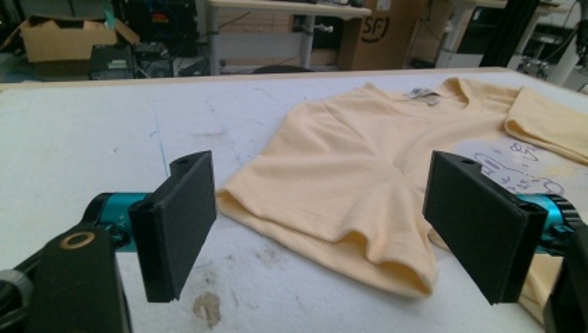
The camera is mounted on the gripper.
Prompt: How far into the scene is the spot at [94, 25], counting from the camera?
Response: 166.3 cm or so.

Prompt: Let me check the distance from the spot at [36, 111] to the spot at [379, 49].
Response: approx 260.4 cm

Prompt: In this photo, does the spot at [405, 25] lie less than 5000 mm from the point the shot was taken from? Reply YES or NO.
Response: YES

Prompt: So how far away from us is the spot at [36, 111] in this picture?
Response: Close to 26.4 cm.

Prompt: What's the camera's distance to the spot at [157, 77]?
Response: It's roughly 147.9 cm from the lens.

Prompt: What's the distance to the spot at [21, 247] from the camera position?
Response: It's 15.2 cm away.

